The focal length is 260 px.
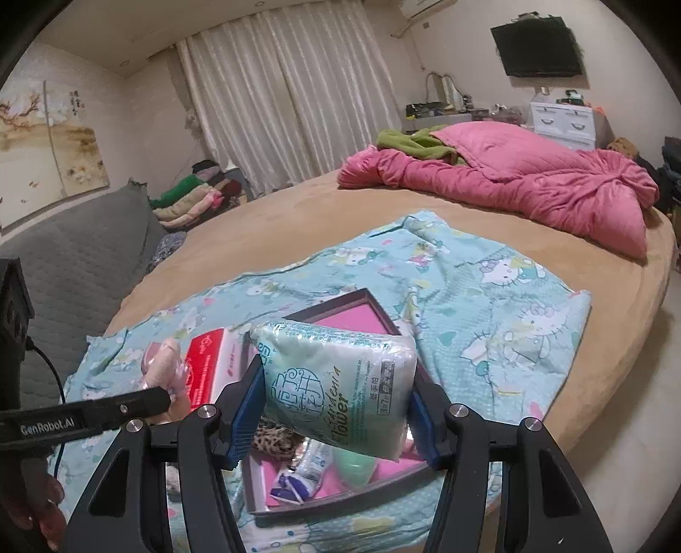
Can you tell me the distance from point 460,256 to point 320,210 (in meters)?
0.675

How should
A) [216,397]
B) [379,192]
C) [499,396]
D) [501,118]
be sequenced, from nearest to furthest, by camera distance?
[499,396] → [216,397] → [379,192] → [501,118]

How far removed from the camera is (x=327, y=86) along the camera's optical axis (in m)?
2.274

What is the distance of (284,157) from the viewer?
101.23 inches

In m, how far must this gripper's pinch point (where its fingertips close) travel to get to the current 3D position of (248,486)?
0.210

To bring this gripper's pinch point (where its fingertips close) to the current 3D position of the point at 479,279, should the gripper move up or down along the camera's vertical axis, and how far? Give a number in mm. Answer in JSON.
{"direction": "up", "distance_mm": 56}

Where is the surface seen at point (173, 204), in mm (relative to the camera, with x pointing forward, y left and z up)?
(1681, 1258, 675)

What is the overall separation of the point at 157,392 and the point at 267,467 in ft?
0.588

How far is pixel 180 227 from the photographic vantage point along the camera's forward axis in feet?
5.661

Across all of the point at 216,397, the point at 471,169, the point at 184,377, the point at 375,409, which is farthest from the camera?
the point at 471,169

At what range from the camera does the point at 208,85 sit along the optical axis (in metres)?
1.898

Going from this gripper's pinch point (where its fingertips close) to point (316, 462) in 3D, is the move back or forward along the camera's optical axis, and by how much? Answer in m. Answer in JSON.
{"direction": "forward", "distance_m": 0.100}

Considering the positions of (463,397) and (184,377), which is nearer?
(184,377)

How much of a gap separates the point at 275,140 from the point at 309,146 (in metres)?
0.393

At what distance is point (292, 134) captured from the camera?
97.16 inches

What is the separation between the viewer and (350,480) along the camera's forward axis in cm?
20.1

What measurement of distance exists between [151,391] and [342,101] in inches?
125.45

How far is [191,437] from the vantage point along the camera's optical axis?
62 mm

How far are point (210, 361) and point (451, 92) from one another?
3446mm

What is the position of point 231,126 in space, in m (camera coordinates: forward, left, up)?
(2.227, 1.103, 1.739)

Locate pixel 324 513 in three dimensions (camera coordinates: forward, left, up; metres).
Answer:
(0.190, 0.011, -0.219)

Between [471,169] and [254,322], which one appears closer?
[254,322]

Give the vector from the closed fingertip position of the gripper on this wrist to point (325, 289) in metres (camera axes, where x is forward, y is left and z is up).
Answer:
(0.407, 0.021, 0.040)

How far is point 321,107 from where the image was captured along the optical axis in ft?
7.863

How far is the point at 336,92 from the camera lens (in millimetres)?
2334

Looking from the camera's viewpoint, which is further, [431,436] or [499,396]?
[499,396]

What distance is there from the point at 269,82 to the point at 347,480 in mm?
3147
